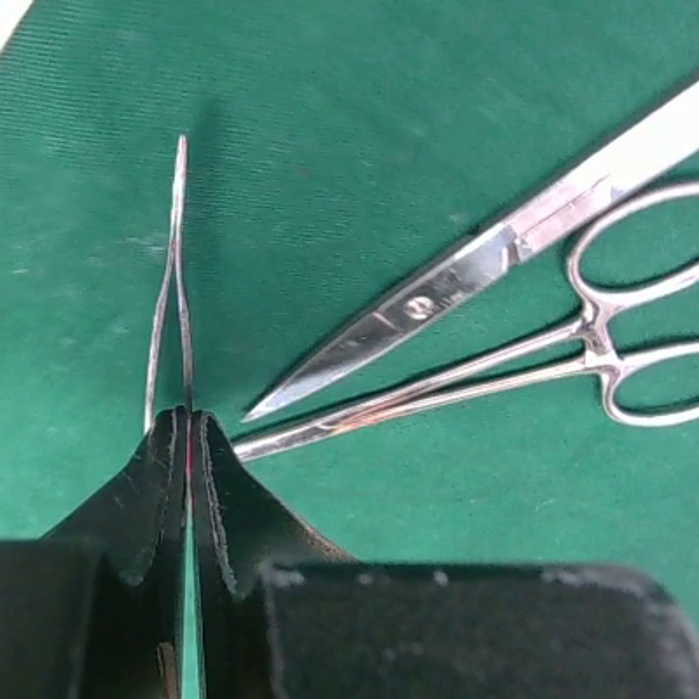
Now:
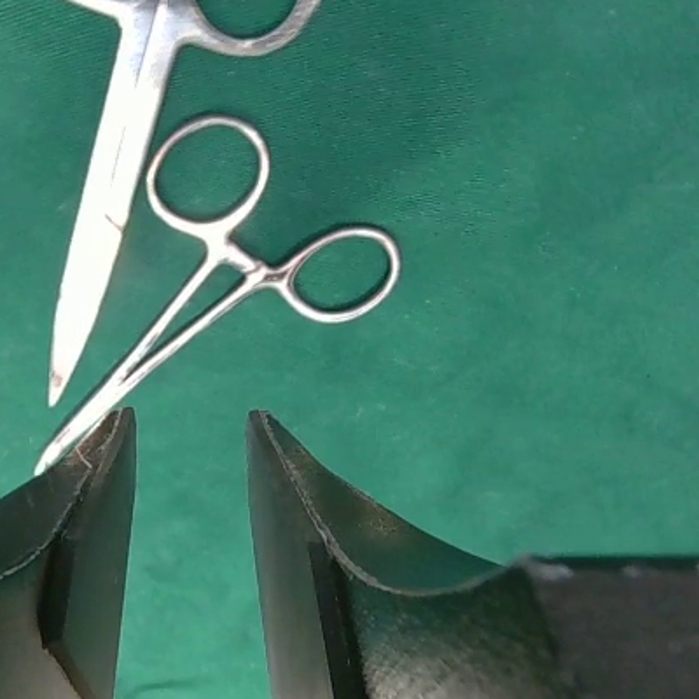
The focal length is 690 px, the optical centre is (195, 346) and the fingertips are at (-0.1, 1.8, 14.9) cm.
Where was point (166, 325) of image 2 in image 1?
[449, 378]
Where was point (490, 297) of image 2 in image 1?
out of view
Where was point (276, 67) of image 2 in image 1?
out of view
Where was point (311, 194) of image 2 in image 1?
out of view
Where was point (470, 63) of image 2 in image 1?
out of view
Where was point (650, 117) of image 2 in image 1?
out of view
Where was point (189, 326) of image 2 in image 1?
[466, 385]
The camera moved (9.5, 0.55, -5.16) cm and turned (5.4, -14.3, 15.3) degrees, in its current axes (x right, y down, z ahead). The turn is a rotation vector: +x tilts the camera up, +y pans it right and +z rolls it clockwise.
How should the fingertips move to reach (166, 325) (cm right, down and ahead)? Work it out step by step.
Same point in image 1: (449, 378)
Lens distortion: small
Corrected for the turn = (449, 378) rotated by (-5.4, 14.3, -15.3) degrees = (678, 349)
Disparity in x = 678 - 166 = 512 px
Pixels from centre = 678 - 195 = 483 px
Depth = (focal length * move right - pixels from centre * move ahead) / disparity = (690 * 9.5 - 483 * (-5.16)) / 512 = (6555 - (-2492.28)) / 512 = 9047.28 / 512 = 17.7 cm
Right of the camera = (x - centre x) * depth / focal length = (166 - 195) * 17.7 / 690 = -0.7 cm
Down from the camera = (y - centre y) * depth / focal length = (325 - 346) * 17.7 / 690 = -0.5 cm
Offset = (right, down, depth) - fingertips = (-0.7, -0.5, 17.7) - (-0.1, 1.8, 14.9) = (-0.6, -2.3, 2.8) cm
Would the fingertips close on that exact spot? no
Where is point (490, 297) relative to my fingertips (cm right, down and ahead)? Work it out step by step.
Same point in image 1: out of view, so can't triangulate
Estimated depth ≈ 16.6 cm
Right of the camera = (x - centre x) * depth / focal length = (490 - 195) * 16.6 / 690 = 7.1 cm
Down from the camera = (y - centre y) * depth / focal length = (297 - 346) * 16.6 / 690 = -1.2 cm
Offset = (right, down, depth) - fingertips = (7.1, -1.2, 16.6) - (-0.1, 1.8, 14.9) = (7.2, -3.0, 1.7) cm
Would the fingertips close on that exact spot? no
